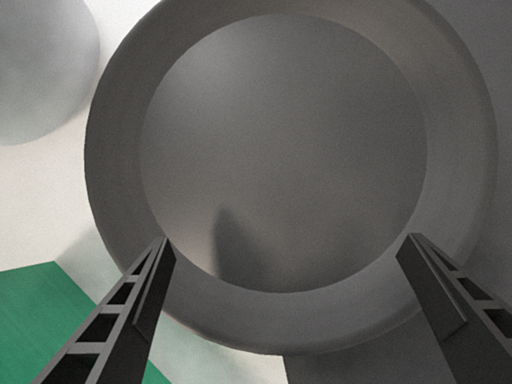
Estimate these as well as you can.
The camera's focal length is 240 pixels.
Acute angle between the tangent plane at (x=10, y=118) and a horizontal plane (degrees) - 82°
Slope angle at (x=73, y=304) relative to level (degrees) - 90°
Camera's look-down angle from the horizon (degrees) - 83°
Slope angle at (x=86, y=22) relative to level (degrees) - 80°
